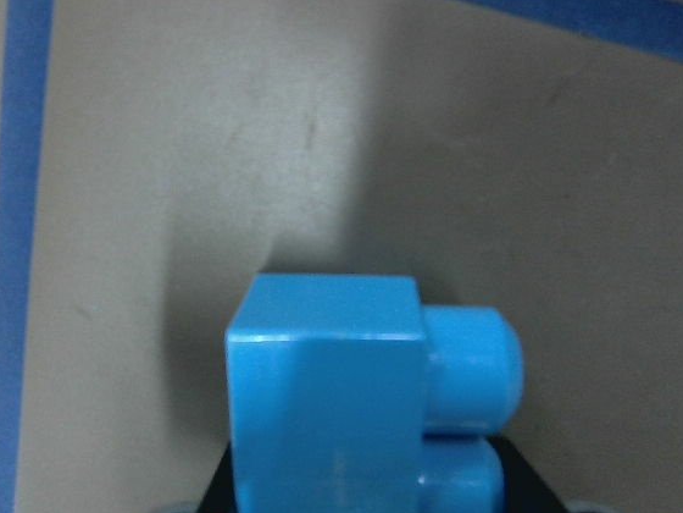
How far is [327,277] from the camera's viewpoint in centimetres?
12.8

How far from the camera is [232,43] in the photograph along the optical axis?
0.387ft

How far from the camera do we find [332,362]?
106mm

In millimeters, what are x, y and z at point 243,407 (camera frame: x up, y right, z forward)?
(-29, -19, 108)

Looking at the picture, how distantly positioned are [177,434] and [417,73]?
4.33 inches

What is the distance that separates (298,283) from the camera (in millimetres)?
125

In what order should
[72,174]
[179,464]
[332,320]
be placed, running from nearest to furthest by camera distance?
[332,320], [72,174], [179,464]

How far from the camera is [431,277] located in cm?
13.3

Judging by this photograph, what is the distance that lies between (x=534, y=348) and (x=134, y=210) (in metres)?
0.101

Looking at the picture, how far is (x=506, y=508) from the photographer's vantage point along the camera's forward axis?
0.418ft

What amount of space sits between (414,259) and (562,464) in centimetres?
6.9

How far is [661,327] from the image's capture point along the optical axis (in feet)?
0.441

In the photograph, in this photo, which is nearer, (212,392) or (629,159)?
(629,159)

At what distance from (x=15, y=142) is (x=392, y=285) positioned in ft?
0.301

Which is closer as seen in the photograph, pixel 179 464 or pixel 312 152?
pixel 312 152

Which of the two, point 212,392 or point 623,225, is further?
point 212,392

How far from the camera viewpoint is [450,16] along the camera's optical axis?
114 millimetres

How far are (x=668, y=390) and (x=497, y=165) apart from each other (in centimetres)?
7.2

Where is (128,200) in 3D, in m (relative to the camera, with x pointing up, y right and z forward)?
(0.013, -0.050, 0.131)

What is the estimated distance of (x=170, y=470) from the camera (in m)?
0.156

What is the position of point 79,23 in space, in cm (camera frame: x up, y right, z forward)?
(4.9, -5.5, 11.8)

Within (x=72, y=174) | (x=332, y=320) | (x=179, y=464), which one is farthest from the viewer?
(x=179, y=464)
